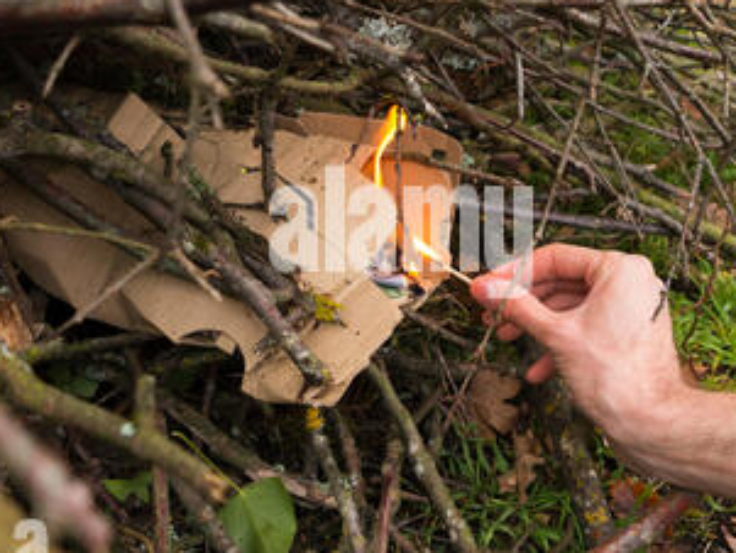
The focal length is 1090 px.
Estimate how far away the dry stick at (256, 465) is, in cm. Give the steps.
Opposite edges: (161, 406), (334, 507)
True span ≈ 11.3 cm
Span in the image = sqrt((334 - 161)^2 + (507 - 406)^2) = 200 px
Distance = focal length * true span / span in the image = 1090 * 11.3 / 200 = 61.6 cm
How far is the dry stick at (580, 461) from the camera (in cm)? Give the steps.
Opposite edges: (548, 380), (606, 539)
True span ≈ 10.3 cm
Span in the image = sqrt((606 - 548)^2 + (539 - 380)^2) = 169 px
Distance = focal length * true span / span in the image = 1090 * 10.3 / 169 = 66.4 cm
